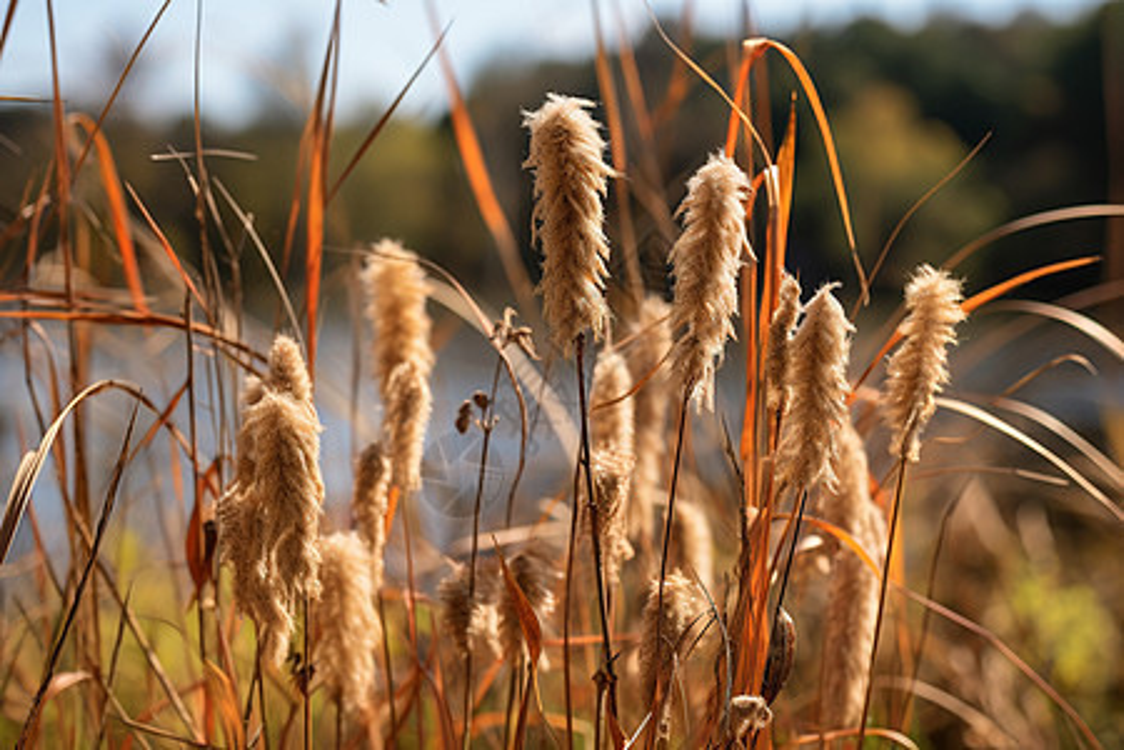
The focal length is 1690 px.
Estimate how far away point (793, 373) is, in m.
0.99
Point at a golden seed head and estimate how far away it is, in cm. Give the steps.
Pixel: (570, 218)
Opposite edges: (560, 96), (573, 348)
Span in the image = √((573 - 560)² + (348 - 96)²) = 252 px
Real span ≈ 14.3 cm
Depth = focal length × real span / span in the image = 1690 × 14.3 / 252 = 95.9 cm
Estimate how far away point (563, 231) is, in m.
0.96
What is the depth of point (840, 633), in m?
1.28
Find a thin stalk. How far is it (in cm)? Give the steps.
Pixel: (598, 548)
Opposite edges: (583, 333), (598, 743)
Span in the image = √((598 - 583)² + (743 - 333)²) = 410 px
Real span ≈ 26.2 cm
Depth = focal length × real span / span in the image = 1690 × 26.2 / 410 = 108.0 cm
